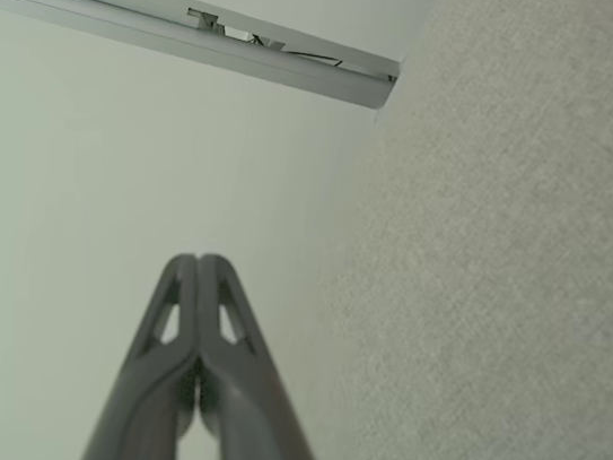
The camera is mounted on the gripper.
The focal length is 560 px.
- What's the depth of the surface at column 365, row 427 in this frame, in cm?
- ~29.6cm
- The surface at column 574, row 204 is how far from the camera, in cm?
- ~20.8cm
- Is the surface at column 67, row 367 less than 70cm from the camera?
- no
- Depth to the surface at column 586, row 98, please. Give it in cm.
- ~21.6cm
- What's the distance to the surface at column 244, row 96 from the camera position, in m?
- ~0.684m
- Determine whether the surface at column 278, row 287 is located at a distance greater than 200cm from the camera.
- no
